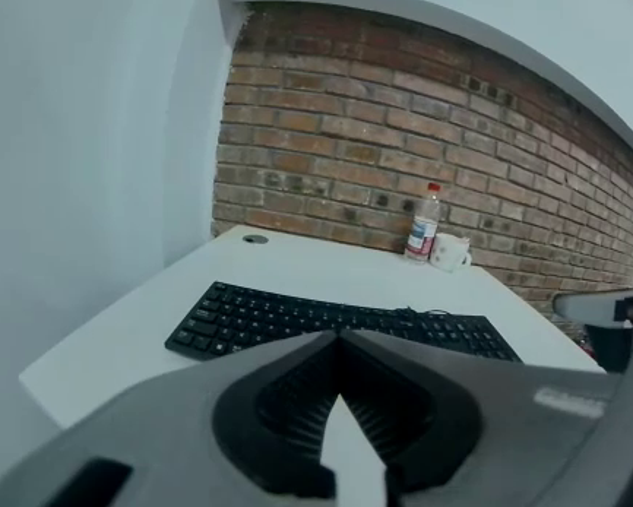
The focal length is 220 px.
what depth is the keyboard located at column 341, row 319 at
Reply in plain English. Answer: Its depth is about 290 millimeters.
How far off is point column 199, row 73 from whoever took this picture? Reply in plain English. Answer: Roughly 420 millimeters.
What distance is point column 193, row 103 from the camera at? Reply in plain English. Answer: 445 millimeters, roughly.
